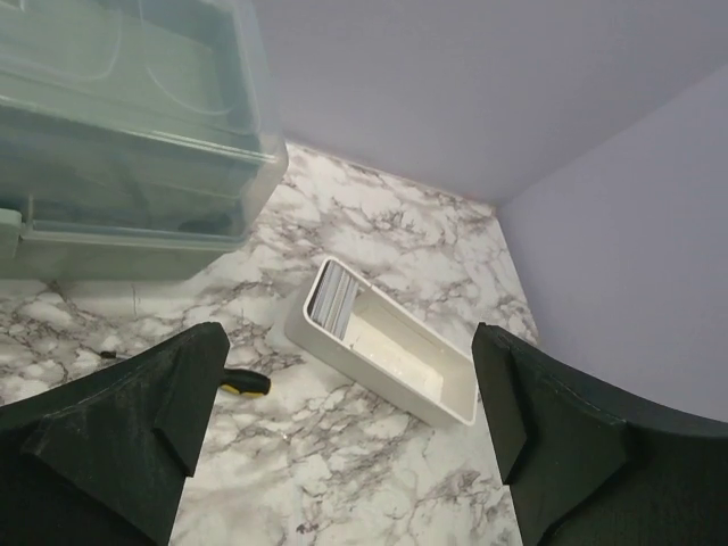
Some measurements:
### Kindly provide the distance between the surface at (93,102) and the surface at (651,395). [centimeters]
86.1 centimetres.

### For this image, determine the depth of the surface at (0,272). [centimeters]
35.5 centimetres.

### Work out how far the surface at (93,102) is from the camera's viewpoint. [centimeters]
25.1 centimetres.

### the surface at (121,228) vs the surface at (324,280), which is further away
The surface at (324,280).

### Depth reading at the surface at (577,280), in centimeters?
86.6 centimetres.

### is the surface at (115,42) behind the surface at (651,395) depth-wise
No.

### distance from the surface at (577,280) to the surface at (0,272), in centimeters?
87.0 centimetres.

